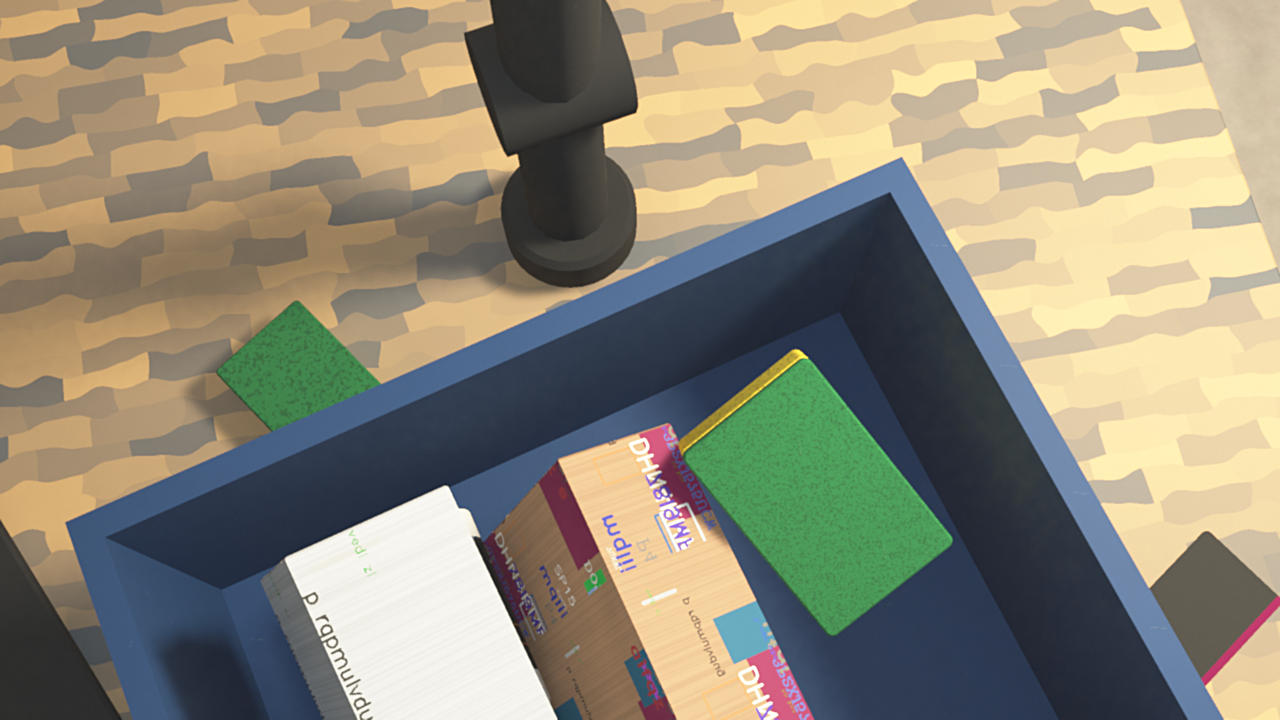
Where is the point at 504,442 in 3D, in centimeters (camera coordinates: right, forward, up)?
(-7.1, 71.7, -4.3)

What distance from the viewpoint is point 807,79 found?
0.827m

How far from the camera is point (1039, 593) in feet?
2.163

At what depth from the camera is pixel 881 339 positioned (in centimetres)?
72.7

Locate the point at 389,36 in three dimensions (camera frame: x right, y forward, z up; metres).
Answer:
(-0.153, 0.837, 0.198)

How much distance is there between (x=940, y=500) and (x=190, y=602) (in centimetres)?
39.4

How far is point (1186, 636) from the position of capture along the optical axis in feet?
2.391

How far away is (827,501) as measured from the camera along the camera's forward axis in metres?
0.592

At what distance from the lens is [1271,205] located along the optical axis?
171.1 centimetres

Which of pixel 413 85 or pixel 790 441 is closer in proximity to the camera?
pixel 790 441

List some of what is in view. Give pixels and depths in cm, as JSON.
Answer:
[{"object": "sponge", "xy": [814, 493], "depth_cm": 59.1}]

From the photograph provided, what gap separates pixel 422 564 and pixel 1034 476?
0.267 metres

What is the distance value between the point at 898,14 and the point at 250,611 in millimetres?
516

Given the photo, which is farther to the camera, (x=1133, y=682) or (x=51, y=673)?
(x=51, y=673)

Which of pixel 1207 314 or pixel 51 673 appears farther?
pixel 1207 314

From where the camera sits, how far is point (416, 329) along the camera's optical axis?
0.781m

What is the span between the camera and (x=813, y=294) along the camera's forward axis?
72.2 cm

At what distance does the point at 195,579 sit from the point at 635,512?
0.816 ft
